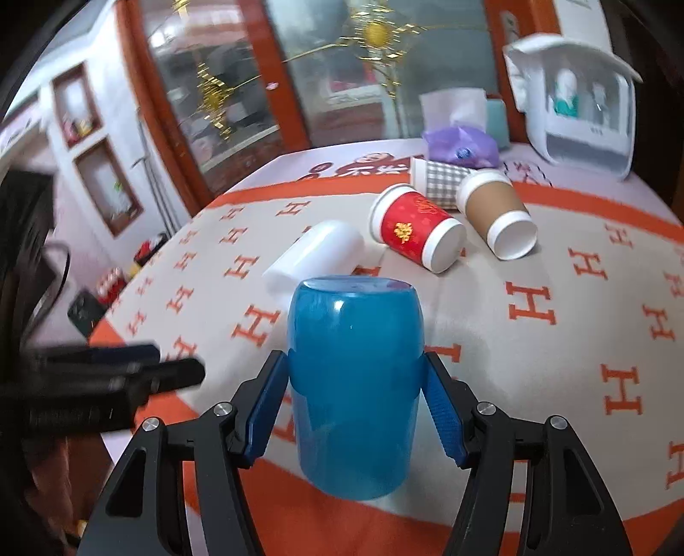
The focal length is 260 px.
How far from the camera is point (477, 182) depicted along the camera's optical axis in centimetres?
25.1

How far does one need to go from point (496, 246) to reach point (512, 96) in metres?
0.59

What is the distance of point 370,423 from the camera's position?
100 mm

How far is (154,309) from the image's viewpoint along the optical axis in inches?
13.65

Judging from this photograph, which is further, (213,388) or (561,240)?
(561,240)

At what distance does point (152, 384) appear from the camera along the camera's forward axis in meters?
0.10

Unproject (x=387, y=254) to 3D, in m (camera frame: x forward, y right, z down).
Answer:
(0.296, 0.039, -0.045)

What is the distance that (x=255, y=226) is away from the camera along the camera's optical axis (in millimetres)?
440

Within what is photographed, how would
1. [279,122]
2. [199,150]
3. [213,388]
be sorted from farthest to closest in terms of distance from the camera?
[199,150] → [279,122] → [213,388]

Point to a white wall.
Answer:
(115,141)

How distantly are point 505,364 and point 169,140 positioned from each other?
5.114ft

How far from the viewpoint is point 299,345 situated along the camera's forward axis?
10.6 cm

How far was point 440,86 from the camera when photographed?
536 mm

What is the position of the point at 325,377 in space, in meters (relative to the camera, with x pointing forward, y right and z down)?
(0.100, -0.011, 0.033)

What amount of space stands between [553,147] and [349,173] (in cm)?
47.1

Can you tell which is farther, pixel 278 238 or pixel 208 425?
pixel 278 238

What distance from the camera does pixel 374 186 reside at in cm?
43.7

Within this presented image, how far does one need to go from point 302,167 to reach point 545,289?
25.08 inches
